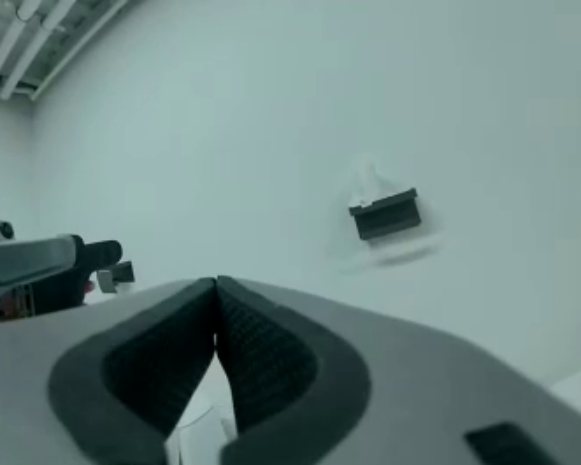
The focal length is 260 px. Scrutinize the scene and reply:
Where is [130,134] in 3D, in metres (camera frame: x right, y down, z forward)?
(-0.750, -0.439, 1.037)

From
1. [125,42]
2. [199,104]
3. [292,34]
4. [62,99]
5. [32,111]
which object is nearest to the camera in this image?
[292,34]

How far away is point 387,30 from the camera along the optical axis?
2.178ft

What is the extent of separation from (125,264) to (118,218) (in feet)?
0.735

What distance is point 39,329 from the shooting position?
0.190ft

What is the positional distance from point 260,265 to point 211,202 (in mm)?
283

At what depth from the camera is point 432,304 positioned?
741 mm

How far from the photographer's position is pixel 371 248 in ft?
2.541

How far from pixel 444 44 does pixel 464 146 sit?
0.299 meters

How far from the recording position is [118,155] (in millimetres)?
1077

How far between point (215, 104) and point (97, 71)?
40.29 inches

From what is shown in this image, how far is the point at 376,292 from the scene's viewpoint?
2.575 ft

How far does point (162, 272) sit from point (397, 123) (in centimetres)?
101.1

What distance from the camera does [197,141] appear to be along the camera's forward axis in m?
0.918

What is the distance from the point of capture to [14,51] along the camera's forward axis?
963mm

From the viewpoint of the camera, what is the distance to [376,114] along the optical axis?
2.359 feet

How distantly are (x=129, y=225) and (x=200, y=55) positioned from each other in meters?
0.843

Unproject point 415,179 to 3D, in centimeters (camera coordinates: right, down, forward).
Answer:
(34.1, -12.7, 71.5)

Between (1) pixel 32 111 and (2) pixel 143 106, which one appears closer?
(2) pixel 143 106

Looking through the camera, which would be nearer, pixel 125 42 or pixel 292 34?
pixel 292 34

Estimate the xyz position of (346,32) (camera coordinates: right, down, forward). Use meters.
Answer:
(0.215, -0.609, 0.698)

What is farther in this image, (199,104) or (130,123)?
(130,123)

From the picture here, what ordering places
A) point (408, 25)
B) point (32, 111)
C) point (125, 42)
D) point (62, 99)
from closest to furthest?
point (408, 25) → point (125, 42) → point (62, 99) → point (32, 111)
